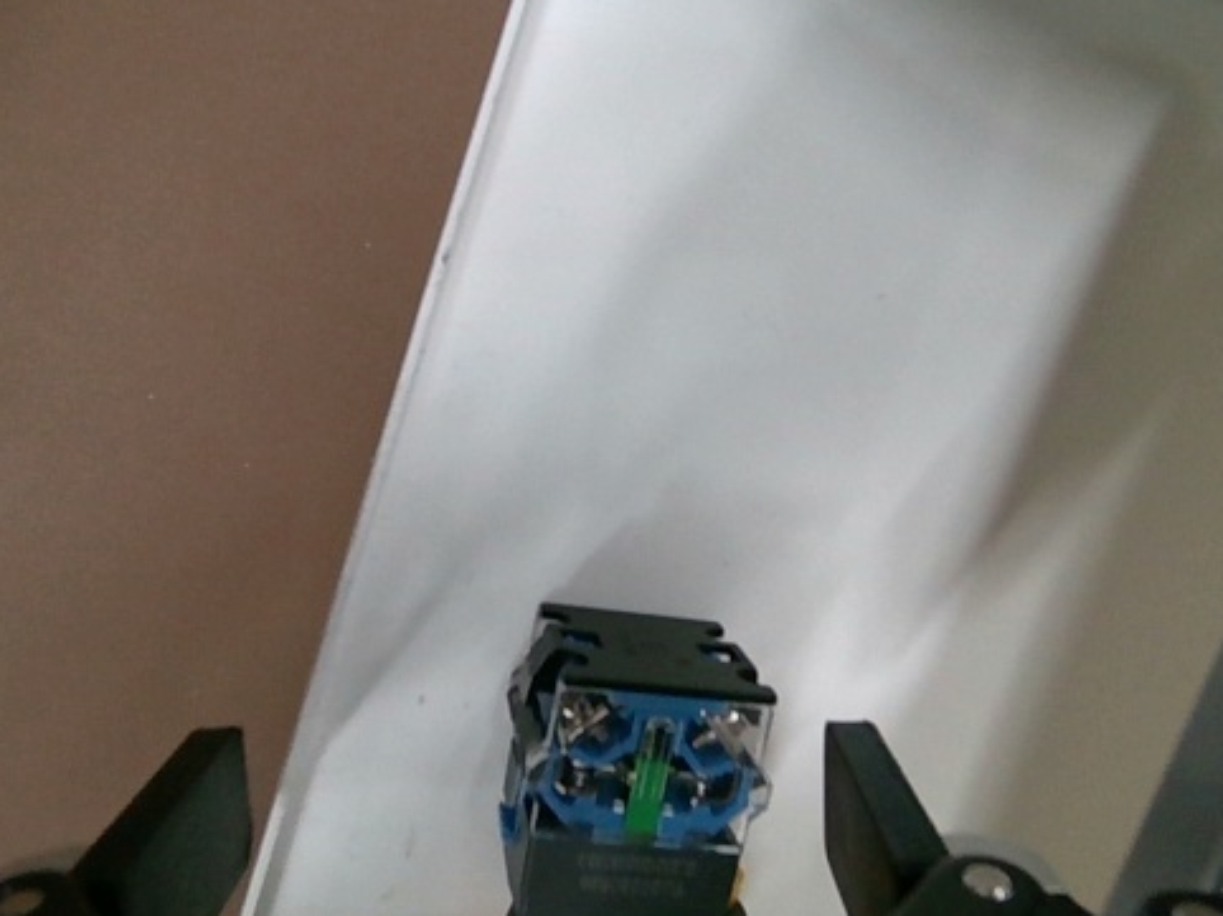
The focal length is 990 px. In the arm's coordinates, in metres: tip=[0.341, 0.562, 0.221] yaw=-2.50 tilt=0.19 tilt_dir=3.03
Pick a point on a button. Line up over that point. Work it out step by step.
Button: at (638, 780)
Spot straight below the gripper: (535, 739)
Error right in the image: about 0.013 m
Error up in the image: about 0.008 m (measured in the arm's xy plane; from this camera angle, the point appears below the landing spot)
Image right, in the arm's axes = (cos(yaw), sin(yaw)) = (cos(-2.50), sin(-2.50)) = (-0.801, -0.598)
Image up, in the arm's axes = (-sin(yaw), cos(yaw)) = (0.598, -0.801)
Move = error right * image right + error up * image up = 0.013 * (-0.801, -0.598) + 0.008 * (0.598, -0.801) = (-0.006, -0.014) m
New position = tip + move = (0.341, 0.562) + (-0.006, -0.014) = (0.335, 0.548) m
Distance to move = sqrt((-0.006)^2 + (-0.014)^2) = 0.015 m
Lined up before the move (within 0.02 m)? 0.015 < 0.02, so yes
